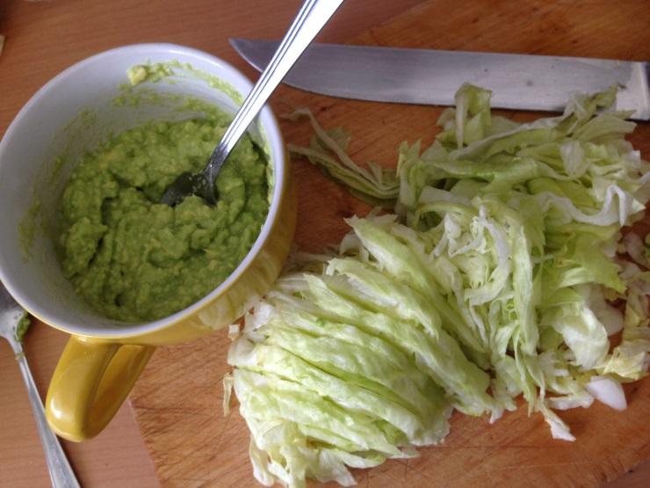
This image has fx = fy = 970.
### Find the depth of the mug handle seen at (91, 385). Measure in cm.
35.1 centimeters

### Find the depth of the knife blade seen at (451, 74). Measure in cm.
44.6 centimeters

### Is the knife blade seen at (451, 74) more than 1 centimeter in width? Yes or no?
yes

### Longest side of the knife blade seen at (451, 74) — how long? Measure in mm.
193 millimeters

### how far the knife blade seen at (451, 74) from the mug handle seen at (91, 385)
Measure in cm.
21.4 centimeters

